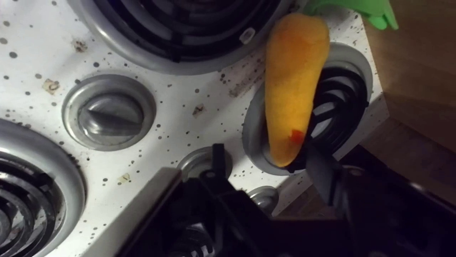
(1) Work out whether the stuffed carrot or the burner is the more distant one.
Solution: Farther: the burner
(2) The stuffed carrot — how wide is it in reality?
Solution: Around 33 millimetres, I'd say.
